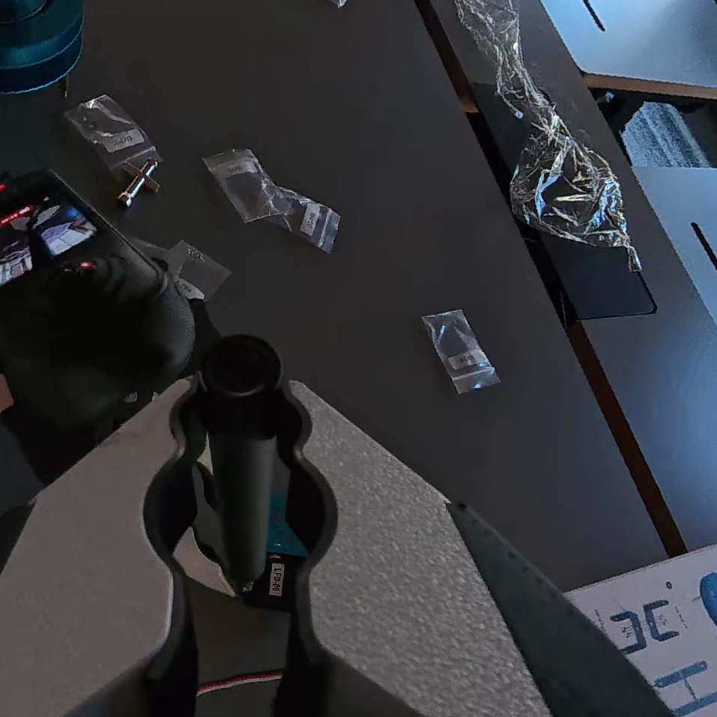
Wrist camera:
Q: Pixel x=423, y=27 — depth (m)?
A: 0.642
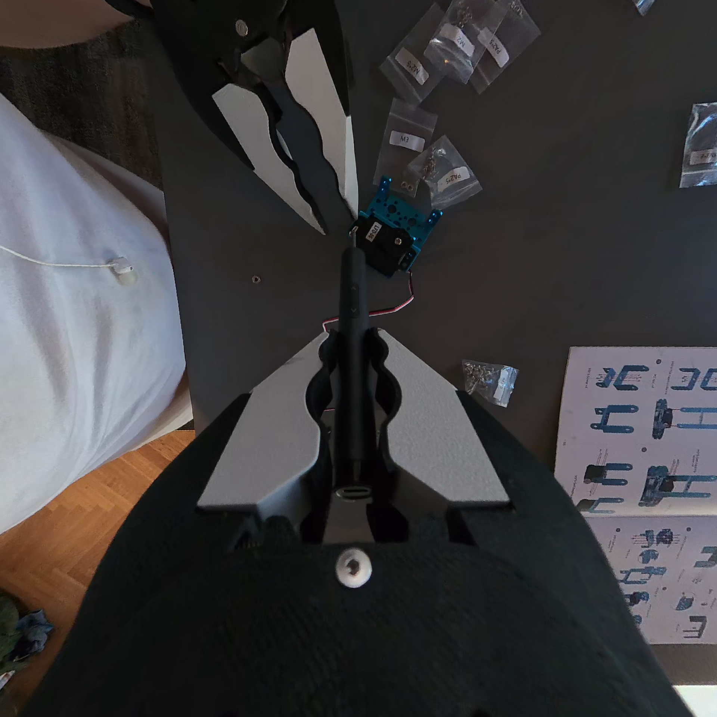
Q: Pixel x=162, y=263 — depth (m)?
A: 0.270
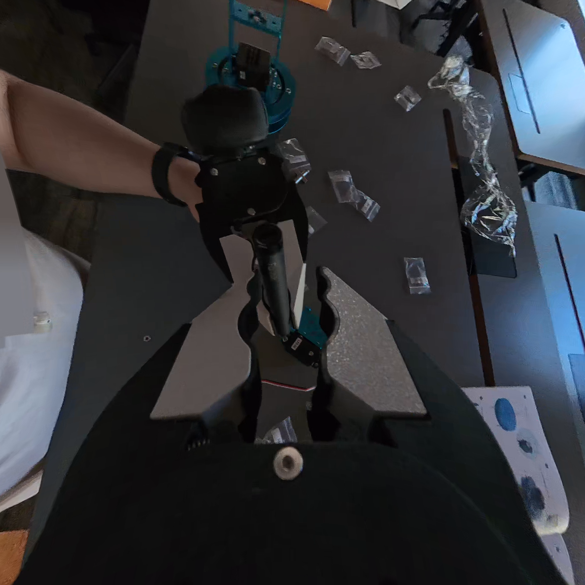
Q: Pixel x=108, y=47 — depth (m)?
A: 1.521
